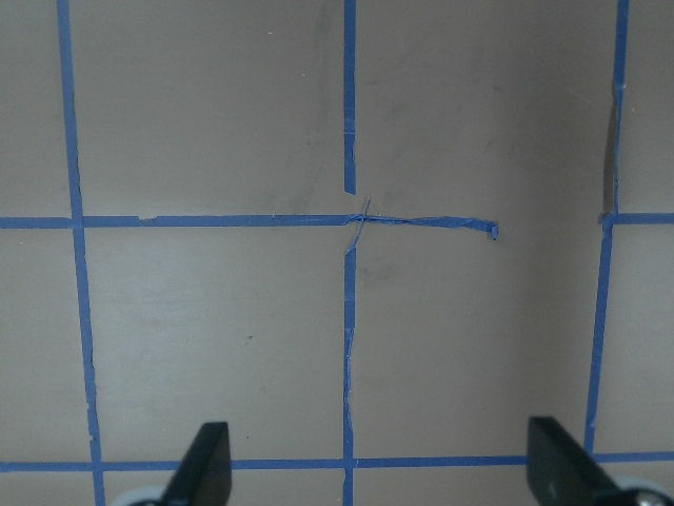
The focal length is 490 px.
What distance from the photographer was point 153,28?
41.2 centimetres

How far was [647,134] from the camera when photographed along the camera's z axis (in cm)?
43.5

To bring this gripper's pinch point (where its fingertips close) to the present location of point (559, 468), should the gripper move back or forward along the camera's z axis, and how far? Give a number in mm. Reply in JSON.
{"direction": "back", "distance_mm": 37}

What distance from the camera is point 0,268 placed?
0.441 meters

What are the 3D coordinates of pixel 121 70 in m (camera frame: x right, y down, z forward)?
(-0.185, -0.158, 0.417)

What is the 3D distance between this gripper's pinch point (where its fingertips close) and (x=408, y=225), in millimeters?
300

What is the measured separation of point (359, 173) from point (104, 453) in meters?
0.362

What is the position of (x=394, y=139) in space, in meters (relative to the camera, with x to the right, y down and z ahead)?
(0.049, -0.101, 0.431)

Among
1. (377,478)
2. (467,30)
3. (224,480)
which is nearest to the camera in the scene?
(224,480)

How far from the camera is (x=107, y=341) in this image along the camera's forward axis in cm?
45.4

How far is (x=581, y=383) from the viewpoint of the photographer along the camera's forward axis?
1.547 feet

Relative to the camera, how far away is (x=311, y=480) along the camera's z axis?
480 millimetres

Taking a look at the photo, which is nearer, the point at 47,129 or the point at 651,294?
the point at 47,129

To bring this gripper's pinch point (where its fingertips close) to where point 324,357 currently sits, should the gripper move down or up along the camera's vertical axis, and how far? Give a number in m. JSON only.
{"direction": "down", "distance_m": 0.039}

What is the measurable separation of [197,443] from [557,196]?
0.404 m

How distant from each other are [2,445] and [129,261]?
223 millimetres

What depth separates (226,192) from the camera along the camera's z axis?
0.435 m

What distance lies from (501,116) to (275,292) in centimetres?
25.6

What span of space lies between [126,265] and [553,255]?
390 millimetres

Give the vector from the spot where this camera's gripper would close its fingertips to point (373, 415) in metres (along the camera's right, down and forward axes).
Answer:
(0.022, 0.097, 0.311)

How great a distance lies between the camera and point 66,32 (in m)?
0.411

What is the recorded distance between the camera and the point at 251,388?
18.28 inches

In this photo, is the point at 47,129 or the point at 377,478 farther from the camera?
the point at 377,478

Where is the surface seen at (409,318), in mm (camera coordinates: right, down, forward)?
(66, 60, 457)

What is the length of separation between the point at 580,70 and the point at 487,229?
15.9 centimetres

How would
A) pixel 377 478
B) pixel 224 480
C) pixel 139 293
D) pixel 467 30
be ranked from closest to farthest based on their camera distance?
pixel 224 480 → pixel 467 30 → pixel 139 293 → pixel 377 478
